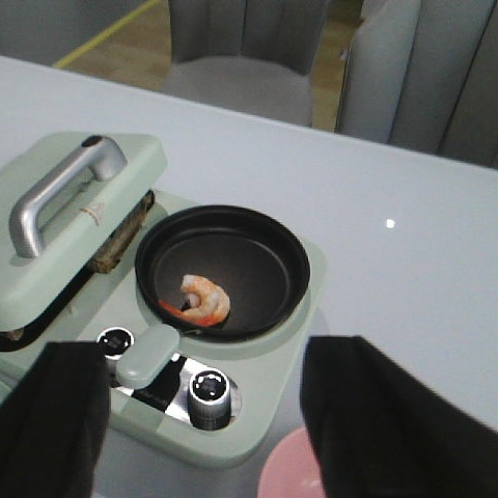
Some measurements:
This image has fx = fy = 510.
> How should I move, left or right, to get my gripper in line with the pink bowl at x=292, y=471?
right
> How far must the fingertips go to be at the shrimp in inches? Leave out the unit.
13.3
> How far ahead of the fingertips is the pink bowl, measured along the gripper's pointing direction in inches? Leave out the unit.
7.1
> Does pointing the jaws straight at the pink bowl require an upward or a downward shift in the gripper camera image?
down
